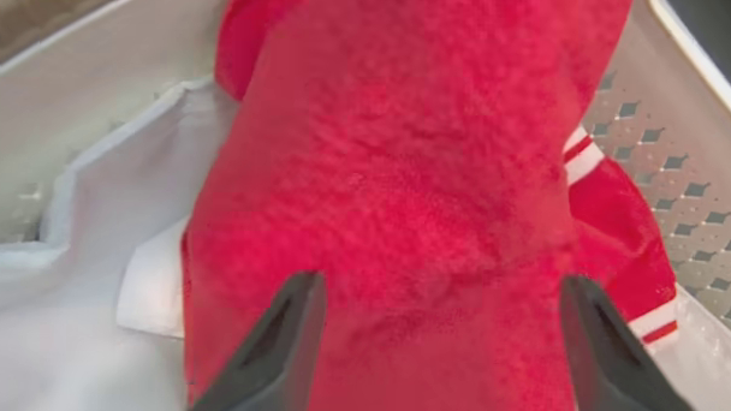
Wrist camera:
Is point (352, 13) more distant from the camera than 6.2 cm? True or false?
True

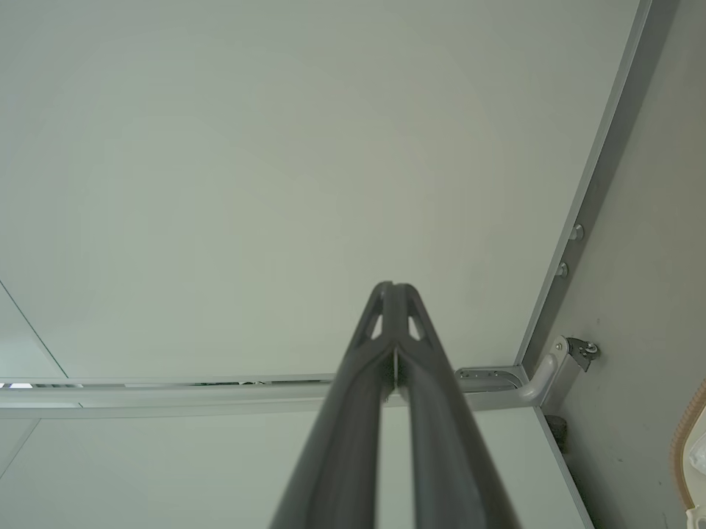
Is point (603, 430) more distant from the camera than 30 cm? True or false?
True

